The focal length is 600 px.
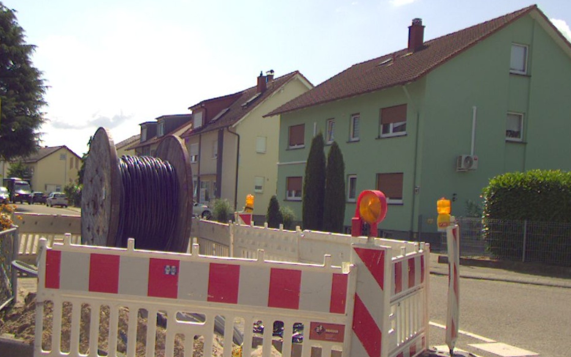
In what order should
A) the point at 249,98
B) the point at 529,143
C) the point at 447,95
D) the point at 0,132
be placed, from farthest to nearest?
the point at 0,132 > the point at 249,98 > the point at 529,143 > the point at 447,95

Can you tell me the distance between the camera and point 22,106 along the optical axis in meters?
45.0

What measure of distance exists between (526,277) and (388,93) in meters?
13.6

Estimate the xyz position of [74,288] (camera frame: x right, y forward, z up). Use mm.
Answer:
(-1426, 3888, -712)

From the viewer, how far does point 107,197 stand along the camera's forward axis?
859 cm

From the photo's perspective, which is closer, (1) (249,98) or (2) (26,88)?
(1) (249,98)

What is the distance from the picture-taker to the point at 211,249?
34.2ft

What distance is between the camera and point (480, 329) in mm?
7454

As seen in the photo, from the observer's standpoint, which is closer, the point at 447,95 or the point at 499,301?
the point at 499,301

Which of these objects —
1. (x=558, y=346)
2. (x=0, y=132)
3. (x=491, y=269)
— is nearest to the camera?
(x=558, y=346)

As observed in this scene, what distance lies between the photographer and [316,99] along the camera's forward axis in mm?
30250

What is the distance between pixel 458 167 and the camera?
85.4 ft

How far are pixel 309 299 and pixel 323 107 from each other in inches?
1080

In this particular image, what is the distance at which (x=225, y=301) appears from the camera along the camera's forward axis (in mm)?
4025

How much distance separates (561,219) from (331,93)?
1425 cm

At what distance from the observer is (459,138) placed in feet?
85.6

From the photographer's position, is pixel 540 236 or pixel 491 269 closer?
pixel 491 269

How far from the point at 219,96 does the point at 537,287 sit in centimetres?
3881

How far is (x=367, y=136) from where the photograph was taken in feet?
91.4

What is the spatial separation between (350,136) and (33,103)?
28.5 m

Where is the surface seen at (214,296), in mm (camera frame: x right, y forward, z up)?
(-482, 3980, -759)

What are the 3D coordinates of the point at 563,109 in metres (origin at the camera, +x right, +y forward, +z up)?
(11.93, 28.98, 2.83)

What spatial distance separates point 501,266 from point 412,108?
412 inches
